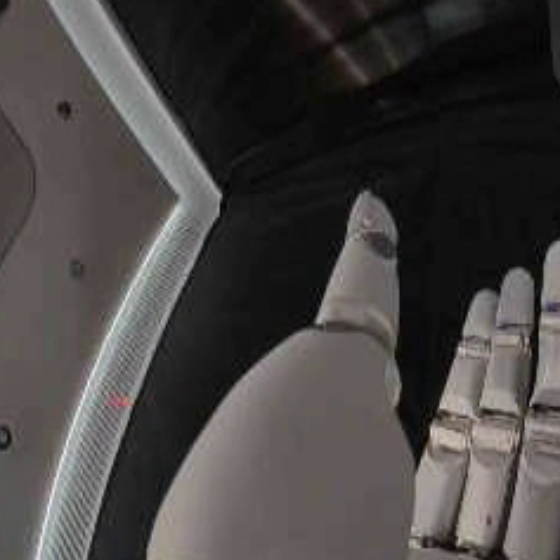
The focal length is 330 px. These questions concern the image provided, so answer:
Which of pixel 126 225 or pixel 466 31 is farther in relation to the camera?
pixel 126 225

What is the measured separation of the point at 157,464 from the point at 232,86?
1336 millimetres

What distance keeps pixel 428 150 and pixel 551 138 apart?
434 millimetres

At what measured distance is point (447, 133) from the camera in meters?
1.038

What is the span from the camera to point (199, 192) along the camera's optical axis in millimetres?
1839

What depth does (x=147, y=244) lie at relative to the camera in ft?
5.345

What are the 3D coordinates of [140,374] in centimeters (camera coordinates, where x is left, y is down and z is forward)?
(69.5, 33.3, 151.7)

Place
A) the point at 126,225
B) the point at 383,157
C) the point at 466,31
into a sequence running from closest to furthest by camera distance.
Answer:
1. the point at 466,31
2. the point at 383,157
3. the point at 126,225

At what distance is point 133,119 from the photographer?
158.4 cm

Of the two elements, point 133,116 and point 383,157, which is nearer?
point 383,157

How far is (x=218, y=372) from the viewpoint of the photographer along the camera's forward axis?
1169 mm

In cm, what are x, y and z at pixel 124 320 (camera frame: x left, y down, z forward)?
(75.3, 12.4, 150.0)

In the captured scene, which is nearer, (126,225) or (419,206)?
(419,206)

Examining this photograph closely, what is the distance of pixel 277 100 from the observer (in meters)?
1.433

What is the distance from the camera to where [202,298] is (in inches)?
59.31

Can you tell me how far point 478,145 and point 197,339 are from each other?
4.064ft

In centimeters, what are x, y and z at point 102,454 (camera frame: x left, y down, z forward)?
(86.5, 58.4, 133.8)

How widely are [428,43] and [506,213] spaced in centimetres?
60.1

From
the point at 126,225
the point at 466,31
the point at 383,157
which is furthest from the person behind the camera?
the point at 126,225

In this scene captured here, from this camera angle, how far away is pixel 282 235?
4.375ft

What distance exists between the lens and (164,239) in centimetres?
167.8

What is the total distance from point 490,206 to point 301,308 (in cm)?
63.7

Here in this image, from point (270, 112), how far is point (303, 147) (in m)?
0.206
